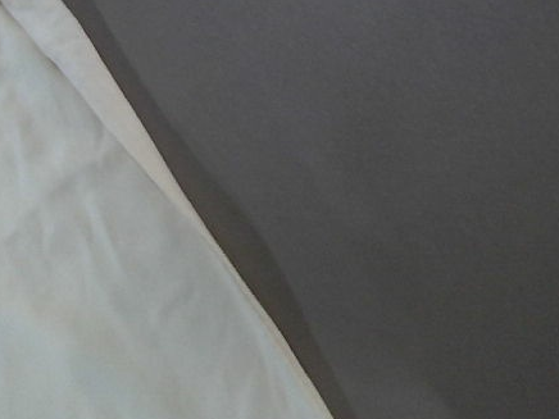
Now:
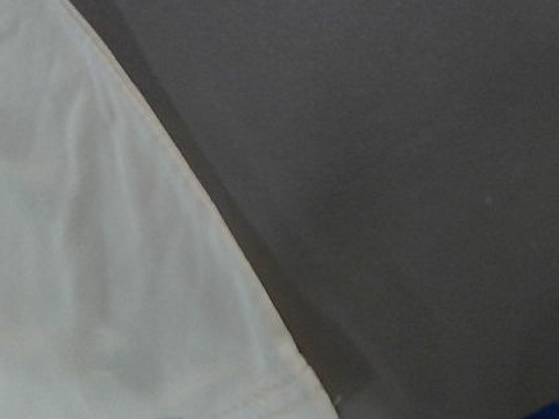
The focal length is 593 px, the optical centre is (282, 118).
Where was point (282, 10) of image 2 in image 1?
[461, 321]
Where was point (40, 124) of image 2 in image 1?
[210, 399]
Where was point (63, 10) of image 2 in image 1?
[235, 285]
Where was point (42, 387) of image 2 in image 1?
out of view
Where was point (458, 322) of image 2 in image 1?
out of view
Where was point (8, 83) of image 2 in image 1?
[180, 351]
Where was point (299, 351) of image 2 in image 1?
out of view
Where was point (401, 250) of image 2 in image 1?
out of view
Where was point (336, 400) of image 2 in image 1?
out of view
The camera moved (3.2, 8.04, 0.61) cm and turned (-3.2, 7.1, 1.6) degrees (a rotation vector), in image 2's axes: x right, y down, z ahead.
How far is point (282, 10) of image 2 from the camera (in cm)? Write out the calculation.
Same point in image 1: (461, 321)
Lens distortion: small
Corrected for the turn = (461, 321) rotated by (3.2, -7.1, -1.6) degrees = (386, 276)
Parallax in y = 276 − 10 = 266 px
Pixels from centre = 276 − 118 = 158 px
Depth = (focal length × move down − pixels from centre × move ahead) ÷ parallax = (593 × 8.04 − 158 × 0.61) ÷ 266 = (4767.72 − 96.38) ÷ 266 = 4671.34 ÷ 266 = 17.6 cm
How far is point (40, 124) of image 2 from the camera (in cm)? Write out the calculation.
Same point in image 1: (210, 399)
Lens distortion: small
Corrected for the turn = (210, 399) rotated by (3.2, -7.1, -1.6) degrees = (144, 368)
Parallax in y = 368 − 124 = 244 px
Pixels from centre = 368 − 118 = 250 px
Depth = (focal length × move down − pixels from centre × move ahead) ÷ parallax = (593 × 8.04 − 250 × 0.61) ÷ 244 = (4767.72 − 152.5) ÷ 244 = 4615.22 ÷ 244 = 18.9 cm
